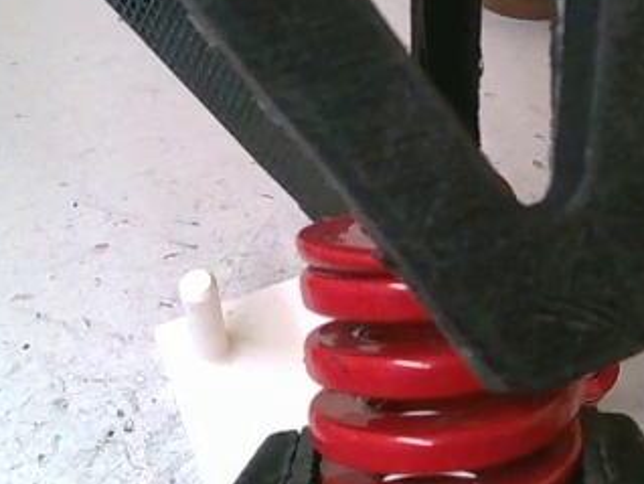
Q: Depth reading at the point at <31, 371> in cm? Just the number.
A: 34.8
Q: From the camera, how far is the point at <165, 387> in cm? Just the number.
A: 34.4
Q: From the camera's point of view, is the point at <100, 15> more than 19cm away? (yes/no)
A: Yes
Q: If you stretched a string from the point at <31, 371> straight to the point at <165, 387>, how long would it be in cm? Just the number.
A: 5.5
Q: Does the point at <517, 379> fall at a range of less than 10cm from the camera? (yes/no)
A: Yes
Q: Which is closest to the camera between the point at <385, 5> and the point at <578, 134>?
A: point at <578, 134>
